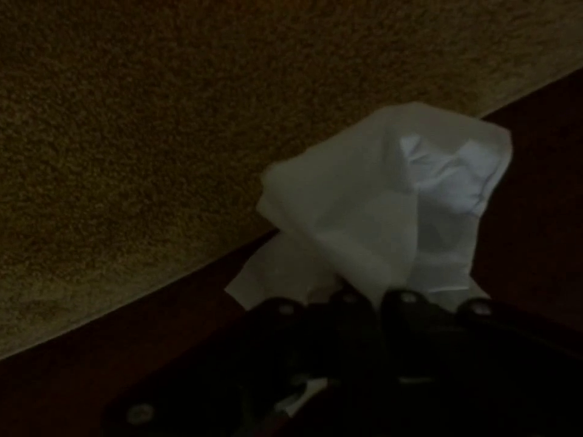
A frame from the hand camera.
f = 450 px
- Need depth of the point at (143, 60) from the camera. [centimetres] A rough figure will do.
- 16 centimetres
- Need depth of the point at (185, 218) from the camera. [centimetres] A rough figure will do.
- 17 centimetres
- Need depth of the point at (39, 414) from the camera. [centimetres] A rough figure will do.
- 20 centimetres
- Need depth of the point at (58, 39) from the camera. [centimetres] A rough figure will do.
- 16 centimetres
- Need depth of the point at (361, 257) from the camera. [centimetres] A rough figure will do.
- 14 centimetres
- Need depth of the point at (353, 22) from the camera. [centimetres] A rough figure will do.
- 16 centimetres
